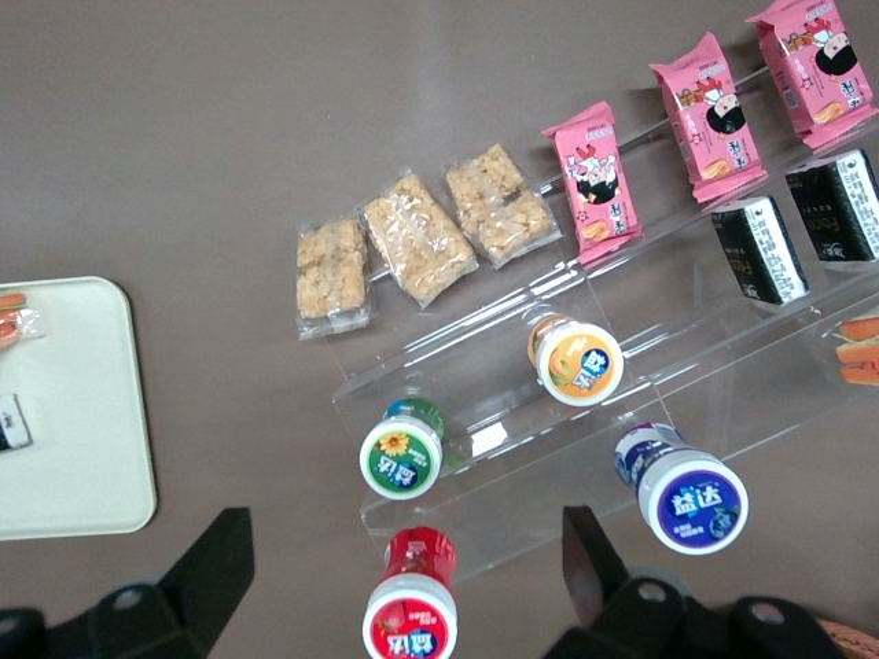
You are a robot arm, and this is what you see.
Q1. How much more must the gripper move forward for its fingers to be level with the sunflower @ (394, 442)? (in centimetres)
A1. About 20 cm.

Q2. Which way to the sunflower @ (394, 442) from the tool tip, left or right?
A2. Left.

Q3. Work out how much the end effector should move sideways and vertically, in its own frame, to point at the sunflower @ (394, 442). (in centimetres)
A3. Left: 3 cm, then down: 5 cm.

